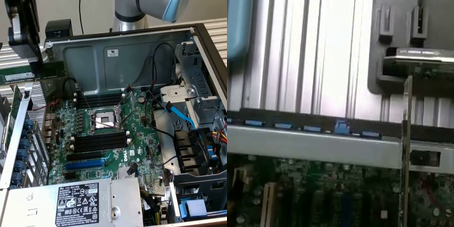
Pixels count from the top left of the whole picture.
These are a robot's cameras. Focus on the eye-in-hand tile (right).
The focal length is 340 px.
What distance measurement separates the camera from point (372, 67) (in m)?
0.384

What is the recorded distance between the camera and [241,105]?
15.48 inches

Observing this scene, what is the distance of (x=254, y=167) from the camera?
0.371 meters

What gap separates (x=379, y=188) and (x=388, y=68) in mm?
129

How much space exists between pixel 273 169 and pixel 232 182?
42 mm

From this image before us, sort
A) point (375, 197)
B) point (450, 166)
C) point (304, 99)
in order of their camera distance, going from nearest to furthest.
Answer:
point (450, 166), point (375, 197), point (304, 99)

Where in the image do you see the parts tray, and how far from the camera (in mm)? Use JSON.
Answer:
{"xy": [445, 19], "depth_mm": 378}

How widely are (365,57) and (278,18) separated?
109 millimetres

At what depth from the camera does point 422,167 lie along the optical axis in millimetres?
213

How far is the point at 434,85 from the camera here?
38.4cm

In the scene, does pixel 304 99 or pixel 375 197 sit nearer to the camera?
pixel 375 197

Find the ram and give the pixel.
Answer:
(408,165)

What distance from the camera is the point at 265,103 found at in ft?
1.286

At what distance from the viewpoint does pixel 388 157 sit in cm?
21.2

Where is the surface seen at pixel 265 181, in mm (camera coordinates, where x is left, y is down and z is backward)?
(79, 72, -369)

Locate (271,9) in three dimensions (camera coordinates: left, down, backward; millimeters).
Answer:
(78, -120, -398)

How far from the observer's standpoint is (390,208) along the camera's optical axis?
361mm
